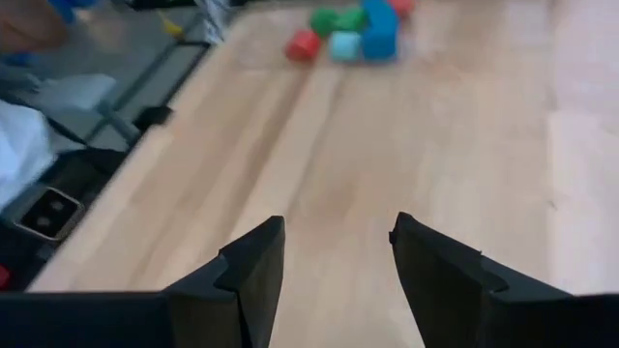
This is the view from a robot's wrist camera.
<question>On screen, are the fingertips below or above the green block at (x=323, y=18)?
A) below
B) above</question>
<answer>A) below</answer>
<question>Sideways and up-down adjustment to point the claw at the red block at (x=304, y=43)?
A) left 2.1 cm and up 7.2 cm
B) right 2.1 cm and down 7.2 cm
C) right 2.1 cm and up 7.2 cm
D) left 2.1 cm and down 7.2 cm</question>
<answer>A) left 2.1 cm and up 7.2 cm</answer>
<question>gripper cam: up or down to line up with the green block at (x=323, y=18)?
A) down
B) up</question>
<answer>B) up</answer>
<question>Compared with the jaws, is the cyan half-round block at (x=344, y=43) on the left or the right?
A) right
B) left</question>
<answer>A) right</answer>
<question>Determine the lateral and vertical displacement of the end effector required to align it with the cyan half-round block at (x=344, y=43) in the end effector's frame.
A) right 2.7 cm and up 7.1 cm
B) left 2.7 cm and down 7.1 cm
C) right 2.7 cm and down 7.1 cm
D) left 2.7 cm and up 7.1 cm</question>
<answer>A) right 2.7 cm and up 7.1 cm</answer>
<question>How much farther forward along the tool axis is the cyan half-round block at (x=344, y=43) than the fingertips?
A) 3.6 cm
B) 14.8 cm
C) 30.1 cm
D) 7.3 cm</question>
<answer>C) 30.1 cm</answer>
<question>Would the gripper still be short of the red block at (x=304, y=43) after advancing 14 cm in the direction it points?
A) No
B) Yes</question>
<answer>B) Yes</answer>
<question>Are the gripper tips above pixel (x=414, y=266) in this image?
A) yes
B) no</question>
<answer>A) yes</answer>
